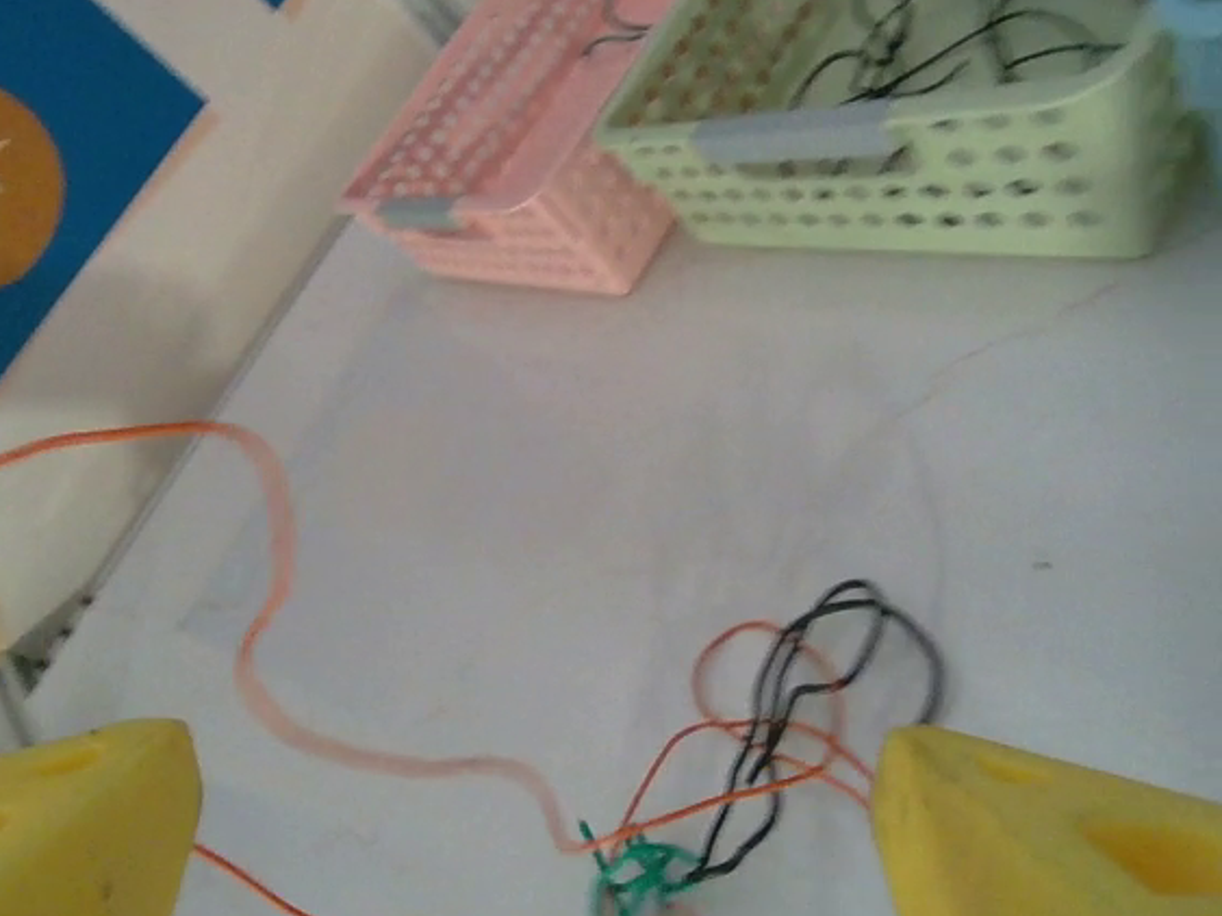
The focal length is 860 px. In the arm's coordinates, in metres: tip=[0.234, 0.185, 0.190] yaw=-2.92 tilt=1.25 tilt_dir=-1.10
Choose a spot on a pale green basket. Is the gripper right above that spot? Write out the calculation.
Pale green basket: pixel (1071, 163)
Where the gripper would land: below the image
Error right in the image ~ 0.102 m
Error up in the image ~ 0.192 m
Image right, in the arm's axes = (cos(yaw), sin(yaw)) = (cos(-2.92), sin(-2.92)) = (-0.976, -0.220)
Image up, in the arm's axes = (-sin(yaw), cos(yaw)) = (0.220, -0.976)
Move = error right * image right + error up * image up = 0.102 * (-0.976, -0.220) + 0.192 * (0.220, -0.976) = (-0.057, -0.210) m
New position = tip + move = (0.234, 0.185) + (-0.057, -0.210) = (0.177, -0.025) m
Distance to move = sqrt((-0.057)**2 + (-0.210)**2) = 0.218 m
Lined up (within 0.02 m)? 0.218 >= 0.02, so no
